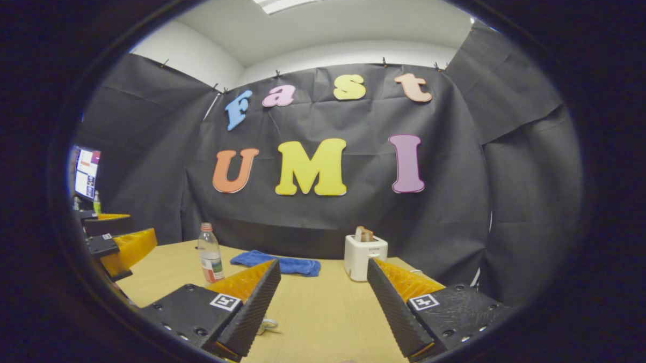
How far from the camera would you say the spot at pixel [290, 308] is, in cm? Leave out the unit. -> 31.0
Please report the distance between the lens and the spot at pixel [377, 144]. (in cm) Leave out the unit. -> 77.8
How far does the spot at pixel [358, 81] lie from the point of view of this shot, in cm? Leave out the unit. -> 92.4
